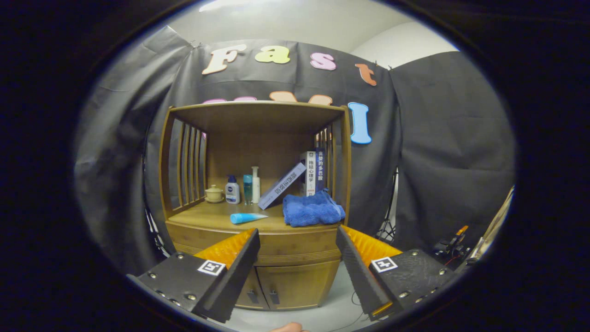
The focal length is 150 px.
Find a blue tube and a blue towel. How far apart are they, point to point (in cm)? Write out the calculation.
Blue tube: at (240, 218), depth ≈ 37.7 cm
Blue towel: at (312, 210), depth ≈ 39.1 cm
Offset in the image plane ≈ 19.8 cm
Depth offset = 39.1 − 37.7 = 1.4 cm
Total distance = √(offset in the image plane² + depth offset²) = √(19.8² + 1.4²) = 19.8 cm
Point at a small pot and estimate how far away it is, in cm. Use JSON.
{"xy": [214, 196], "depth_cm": 56.5}
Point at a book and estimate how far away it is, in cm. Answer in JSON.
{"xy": [286, 181], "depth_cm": 55.8}
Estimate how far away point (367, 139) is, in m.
0.86
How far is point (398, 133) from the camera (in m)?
0.94
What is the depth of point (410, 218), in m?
0.90
